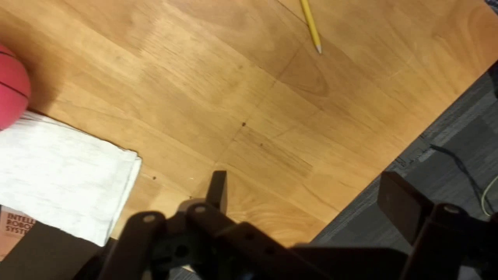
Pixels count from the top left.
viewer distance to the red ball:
32 cm.
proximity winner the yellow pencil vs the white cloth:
The yellow pencil.
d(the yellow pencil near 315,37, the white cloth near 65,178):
40 cm.
